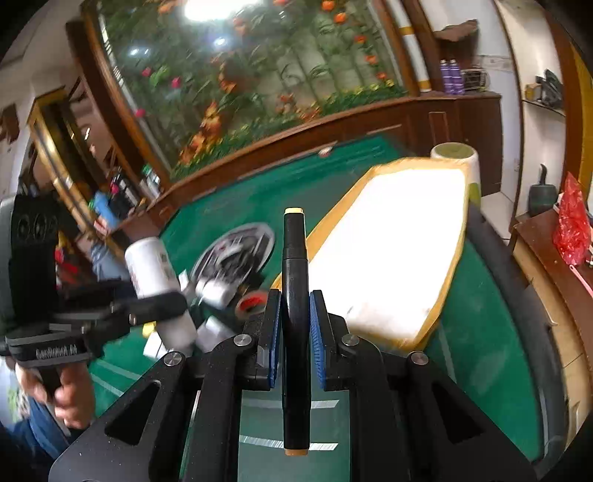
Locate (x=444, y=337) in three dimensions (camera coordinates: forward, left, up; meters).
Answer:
(0.176, -0.148, -0.093)

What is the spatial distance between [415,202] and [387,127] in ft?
3.822

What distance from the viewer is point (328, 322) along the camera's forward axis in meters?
0.090

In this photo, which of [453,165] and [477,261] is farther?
[453,165]

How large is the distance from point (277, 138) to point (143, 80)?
111.6 centimetres

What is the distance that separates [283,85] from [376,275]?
136.2 centimetres

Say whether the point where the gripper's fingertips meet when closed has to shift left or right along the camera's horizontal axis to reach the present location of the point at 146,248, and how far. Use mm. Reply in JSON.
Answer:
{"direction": "left", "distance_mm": 104}

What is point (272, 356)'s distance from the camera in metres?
0.074

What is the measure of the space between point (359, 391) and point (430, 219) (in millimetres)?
284

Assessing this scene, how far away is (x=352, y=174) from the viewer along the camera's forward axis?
501 millimetres

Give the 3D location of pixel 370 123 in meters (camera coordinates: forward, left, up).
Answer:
(1.191, -0.456, 0.717)

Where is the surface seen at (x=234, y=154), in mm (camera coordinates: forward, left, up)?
(1376, 388, 575)

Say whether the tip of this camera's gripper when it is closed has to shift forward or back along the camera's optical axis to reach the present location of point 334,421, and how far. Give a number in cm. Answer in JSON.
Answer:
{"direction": "forward", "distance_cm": 3.1}

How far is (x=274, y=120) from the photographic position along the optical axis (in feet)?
4.273

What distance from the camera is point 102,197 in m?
1.470

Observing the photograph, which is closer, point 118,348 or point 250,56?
point 118,348

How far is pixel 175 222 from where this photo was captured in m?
0.763

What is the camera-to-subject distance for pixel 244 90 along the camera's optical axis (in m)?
1.171

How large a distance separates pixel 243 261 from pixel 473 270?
12.99 inches

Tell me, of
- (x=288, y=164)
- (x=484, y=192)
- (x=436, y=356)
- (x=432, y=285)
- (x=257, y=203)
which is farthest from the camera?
(x=484, y=192)

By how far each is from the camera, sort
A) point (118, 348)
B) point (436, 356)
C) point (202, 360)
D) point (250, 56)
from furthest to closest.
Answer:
1. point (250, 56)
2. point (118, 348)
3. point (436, 356)
4. point (202, 360)

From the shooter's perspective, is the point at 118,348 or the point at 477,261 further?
the point at 118,348

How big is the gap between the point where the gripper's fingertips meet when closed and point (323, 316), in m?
0.037

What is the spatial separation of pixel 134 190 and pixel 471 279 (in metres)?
2.270

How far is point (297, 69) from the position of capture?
1093 mm

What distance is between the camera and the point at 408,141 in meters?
1.228

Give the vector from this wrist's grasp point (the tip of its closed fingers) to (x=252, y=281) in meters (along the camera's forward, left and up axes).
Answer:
(0.205, 0.062, -0.020)
